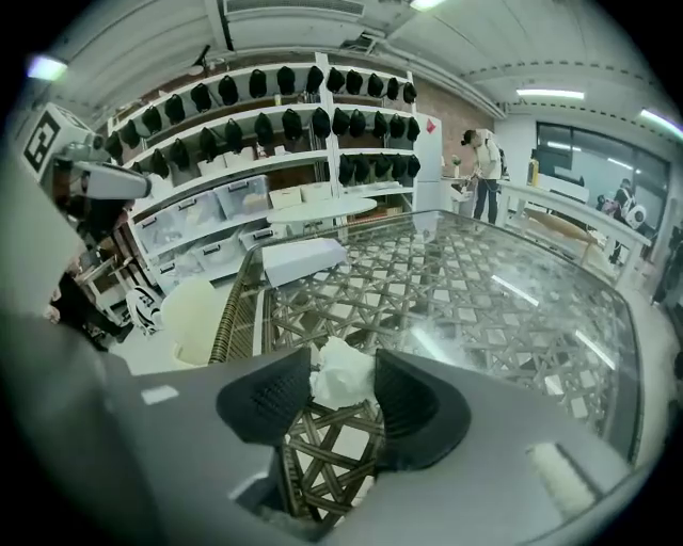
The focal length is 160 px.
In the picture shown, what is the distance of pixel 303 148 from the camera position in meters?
1.58

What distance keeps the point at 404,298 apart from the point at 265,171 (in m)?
1.89

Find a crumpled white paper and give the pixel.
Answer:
(342, 376)

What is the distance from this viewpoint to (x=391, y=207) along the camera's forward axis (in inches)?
77.18

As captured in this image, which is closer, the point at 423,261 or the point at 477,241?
the point at 423,261

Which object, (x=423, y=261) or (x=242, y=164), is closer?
(x=423, y=261)

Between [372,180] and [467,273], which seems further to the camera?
[372,180]

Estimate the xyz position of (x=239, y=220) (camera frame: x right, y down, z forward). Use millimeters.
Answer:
(-896, -437, 1188)

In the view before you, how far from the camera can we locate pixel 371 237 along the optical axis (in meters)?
0.37

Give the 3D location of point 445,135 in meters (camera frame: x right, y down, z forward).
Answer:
(1.815, -2.459, 2.106)

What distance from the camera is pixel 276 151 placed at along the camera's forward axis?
110.3 centimetres

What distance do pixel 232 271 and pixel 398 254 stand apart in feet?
5.25

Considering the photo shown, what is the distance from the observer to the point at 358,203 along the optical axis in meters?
0.70

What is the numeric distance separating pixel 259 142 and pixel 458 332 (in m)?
1.58

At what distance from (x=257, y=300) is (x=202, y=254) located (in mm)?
1478

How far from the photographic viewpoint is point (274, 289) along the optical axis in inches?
9.08

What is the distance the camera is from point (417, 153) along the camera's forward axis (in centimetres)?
147.6

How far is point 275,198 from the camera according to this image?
116.4cm
